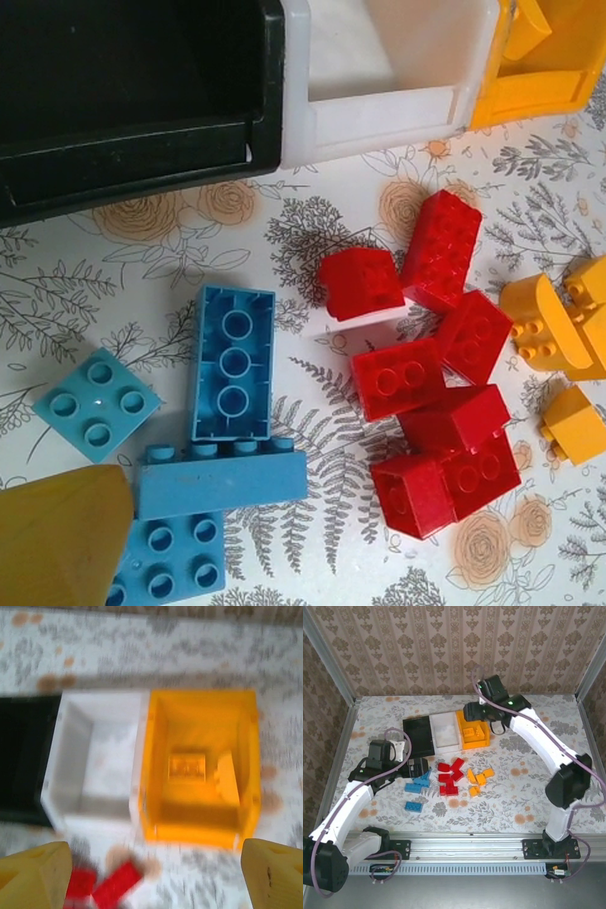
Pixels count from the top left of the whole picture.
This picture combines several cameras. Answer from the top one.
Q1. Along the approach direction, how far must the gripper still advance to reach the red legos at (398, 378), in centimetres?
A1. 13.1

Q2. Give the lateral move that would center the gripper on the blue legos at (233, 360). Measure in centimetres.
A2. left: 5.8

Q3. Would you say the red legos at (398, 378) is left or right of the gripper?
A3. right

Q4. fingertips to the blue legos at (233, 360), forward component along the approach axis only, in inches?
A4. 4.3

